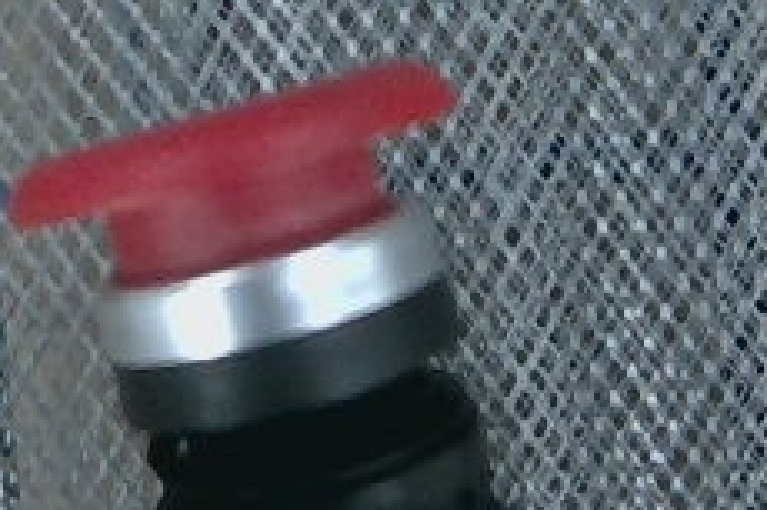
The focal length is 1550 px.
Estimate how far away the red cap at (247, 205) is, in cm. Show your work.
Real size ≈ 1.8 cm
Endpoints: (221, 112), (262, 257)
Size in pixels = √((262 - 221)² + (257 - 112)²) = 151 px
Distance = focal length · real size / size in pixels = 1550 · 1.8 / 151 = 18.5 cm
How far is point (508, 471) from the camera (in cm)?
26.2
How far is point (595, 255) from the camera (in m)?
0.259
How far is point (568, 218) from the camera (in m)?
0.259
